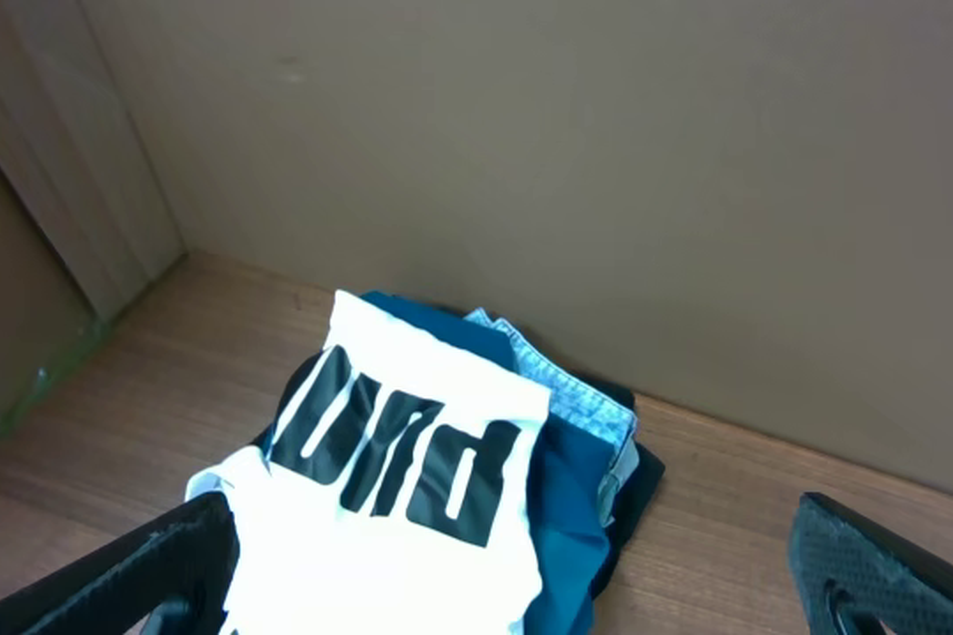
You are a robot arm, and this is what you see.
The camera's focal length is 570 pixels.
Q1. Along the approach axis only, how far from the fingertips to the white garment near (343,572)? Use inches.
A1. To be level with the white garment near (343,572), the gripper must still advance 5.9 in.

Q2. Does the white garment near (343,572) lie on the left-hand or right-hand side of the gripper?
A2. To reach the white garment near (343,572), the hand has to go left.

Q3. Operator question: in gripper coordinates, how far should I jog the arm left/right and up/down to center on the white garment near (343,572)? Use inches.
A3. The in-plane displacement from the gripper axis to the white garment near (343,572) amounts to 3.7 in to the left and 7.5 in down.

